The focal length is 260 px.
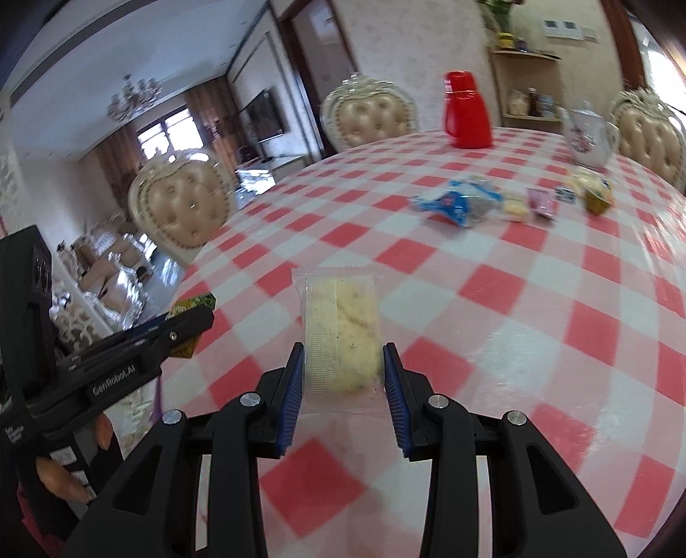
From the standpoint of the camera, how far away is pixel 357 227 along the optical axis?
38.6 centimetres

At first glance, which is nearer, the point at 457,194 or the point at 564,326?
the point at 564,326

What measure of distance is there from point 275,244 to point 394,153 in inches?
20.53

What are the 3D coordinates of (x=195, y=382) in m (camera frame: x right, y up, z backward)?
(-0.154, -0.100, -0.229)

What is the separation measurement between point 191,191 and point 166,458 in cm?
124.5

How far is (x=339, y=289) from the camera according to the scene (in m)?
0.142

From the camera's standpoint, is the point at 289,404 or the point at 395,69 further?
the point at 395,69

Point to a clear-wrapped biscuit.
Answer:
(343, 339)

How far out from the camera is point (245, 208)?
658 mm

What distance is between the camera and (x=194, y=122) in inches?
147.09

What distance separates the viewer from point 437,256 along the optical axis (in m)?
0.282

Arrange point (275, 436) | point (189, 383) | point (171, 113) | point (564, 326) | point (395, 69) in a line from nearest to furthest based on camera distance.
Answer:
point (275, 436) → point (564, 326) → point (189, 383) → point (395, 69) → point (171, 113)

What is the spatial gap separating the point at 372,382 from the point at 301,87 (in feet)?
9.634

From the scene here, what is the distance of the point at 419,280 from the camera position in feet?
0.854

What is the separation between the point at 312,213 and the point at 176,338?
38.3 centimetres

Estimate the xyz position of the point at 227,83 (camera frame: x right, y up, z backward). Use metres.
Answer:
(-2.261, 3.924, -3.648)

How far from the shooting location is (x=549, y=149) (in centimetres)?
51.7

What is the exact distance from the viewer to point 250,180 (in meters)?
3.766
